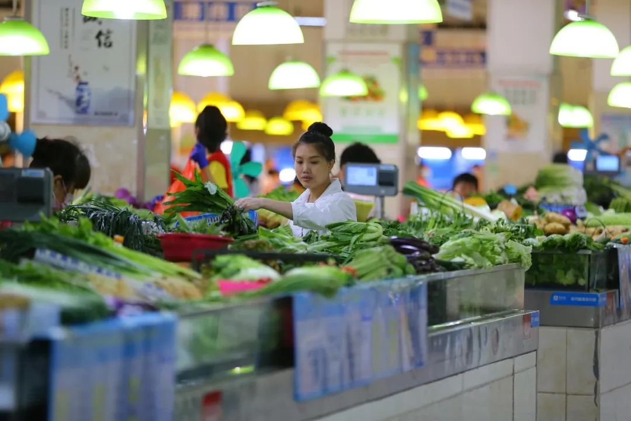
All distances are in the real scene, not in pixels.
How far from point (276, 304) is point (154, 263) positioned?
0.51 m

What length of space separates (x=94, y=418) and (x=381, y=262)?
66.9 inches

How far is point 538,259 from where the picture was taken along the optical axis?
657 centimetres

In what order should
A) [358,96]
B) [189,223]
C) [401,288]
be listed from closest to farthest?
1. [401,288]
2. [189,223]
3. [358,96]

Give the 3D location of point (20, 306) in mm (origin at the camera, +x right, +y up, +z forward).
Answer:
(-732, -237, 2557)

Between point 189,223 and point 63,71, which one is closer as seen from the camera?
point 189,223

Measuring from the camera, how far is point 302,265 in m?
4.04

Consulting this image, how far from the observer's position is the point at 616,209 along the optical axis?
1084 centimetres

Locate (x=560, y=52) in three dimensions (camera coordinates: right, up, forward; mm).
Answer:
(1761, 1138, 7430)

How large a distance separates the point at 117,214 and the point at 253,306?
1.98 meters

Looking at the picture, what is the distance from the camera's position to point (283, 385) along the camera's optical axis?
339 centimetres

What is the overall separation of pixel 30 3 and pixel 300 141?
14.7 feet

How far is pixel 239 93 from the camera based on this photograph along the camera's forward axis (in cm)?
2522

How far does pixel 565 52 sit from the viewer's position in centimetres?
743

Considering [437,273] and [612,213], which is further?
[612,213]

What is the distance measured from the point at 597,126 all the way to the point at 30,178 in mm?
16369

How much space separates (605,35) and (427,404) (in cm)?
406

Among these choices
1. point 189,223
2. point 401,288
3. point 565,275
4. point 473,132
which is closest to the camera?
point 401,288

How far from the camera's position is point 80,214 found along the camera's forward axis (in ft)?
17.2

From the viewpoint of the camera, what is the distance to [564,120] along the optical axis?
17.4 m

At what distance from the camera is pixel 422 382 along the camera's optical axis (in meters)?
4.26

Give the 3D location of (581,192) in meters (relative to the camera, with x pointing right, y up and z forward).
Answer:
(2.93, 0.20, 11.38)

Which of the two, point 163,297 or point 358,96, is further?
point 358,96
